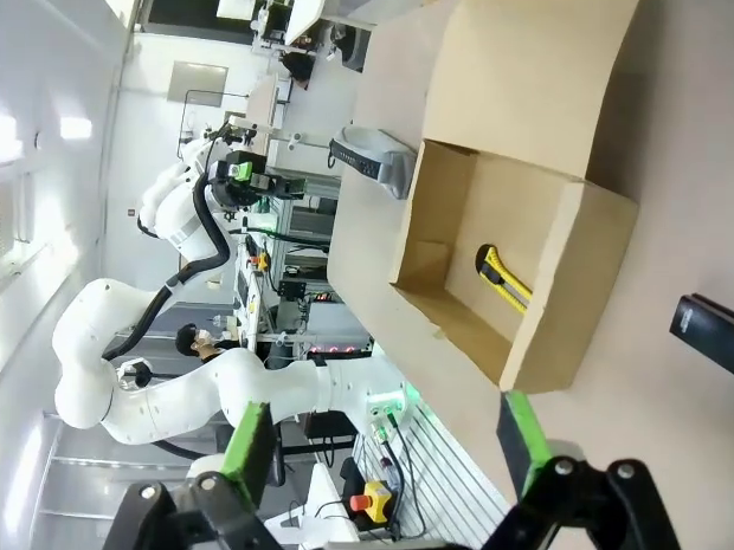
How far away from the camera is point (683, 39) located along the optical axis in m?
0.245

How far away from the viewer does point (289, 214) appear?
7.156ft

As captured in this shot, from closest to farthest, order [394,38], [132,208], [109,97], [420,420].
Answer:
[394,38] → [420,420] → [109,97] → [132,208]

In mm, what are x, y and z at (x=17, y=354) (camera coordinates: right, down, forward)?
(-2630, 577, 2405)

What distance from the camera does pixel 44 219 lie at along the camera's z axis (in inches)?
117.24

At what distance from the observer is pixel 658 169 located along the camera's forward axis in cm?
28.5

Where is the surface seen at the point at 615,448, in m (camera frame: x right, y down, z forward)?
(0.214, 0.149, 0.304)

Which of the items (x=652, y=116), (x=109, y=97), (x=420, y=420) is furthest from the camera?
(x=109, y=97)

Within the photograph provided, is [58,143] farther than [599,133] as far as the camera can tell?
Yes

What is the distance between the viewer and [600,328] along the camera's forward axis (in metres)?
0.337

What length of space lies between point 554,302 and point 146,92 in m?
6.013

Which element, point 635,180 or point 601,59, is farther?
point 635,180

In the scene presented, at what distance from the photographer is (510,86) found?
339 mm

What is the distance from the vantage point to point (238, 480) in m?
0.100

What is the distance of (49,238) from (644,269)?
13.847 feet

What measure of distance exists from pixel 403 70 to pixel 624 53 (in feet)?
1.514

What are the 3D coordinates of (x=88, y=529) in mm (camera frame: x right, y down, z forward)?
(-2058, 1859, 2261)

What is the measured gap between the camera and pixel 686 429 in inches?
9.68

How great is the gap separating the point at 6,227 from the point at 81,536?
226.8cm

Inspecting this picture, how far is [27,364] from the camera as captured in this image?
2.571 metres

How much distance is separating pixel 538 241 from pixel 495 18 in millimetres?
233

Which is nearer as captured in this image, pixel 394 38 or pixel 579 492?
pixel 579 492

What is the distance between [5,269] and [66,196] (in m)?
1.524
